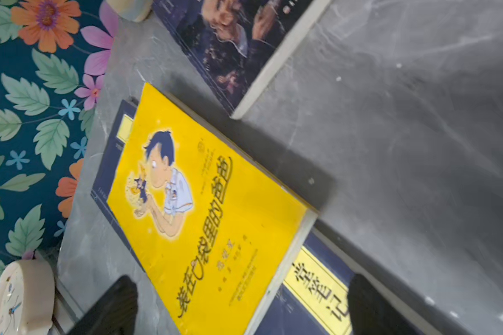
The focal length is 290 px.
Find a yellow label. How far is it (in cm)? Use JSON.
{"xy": [311, 281], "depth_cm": 18.7}
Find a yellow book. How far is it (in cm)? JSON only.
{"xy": [215, 225], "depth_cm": 22.4}
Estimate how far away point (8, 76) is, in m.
0.424
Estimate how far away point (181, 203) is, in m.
0.253
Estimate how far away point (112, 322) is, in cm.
7.7
